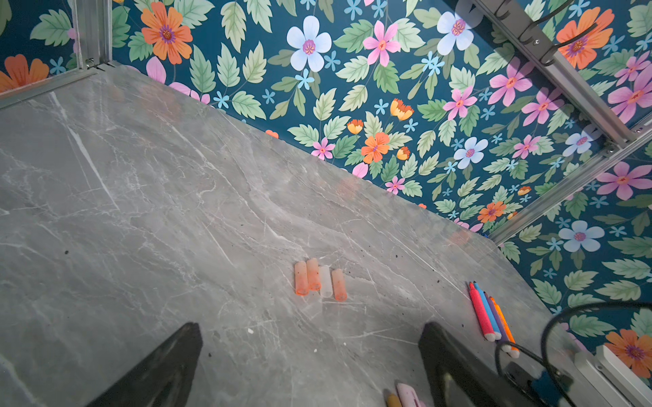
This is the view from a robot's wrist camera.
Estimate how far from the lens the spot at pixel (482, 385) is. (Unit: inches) Approximately 2.8in.
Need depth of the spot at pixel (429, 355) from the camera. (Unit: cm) Approximately 9.5cm.
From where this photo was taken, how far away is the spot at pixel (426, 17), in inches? Approximately 17.4in.
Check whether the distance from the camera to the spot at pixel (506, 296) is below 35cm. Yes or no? No.
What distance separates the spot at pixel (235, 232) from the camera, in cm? Approximately 28.6cm.
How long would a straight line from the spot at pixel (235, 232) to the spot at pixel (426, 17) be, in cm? Approximately 51.6cm.
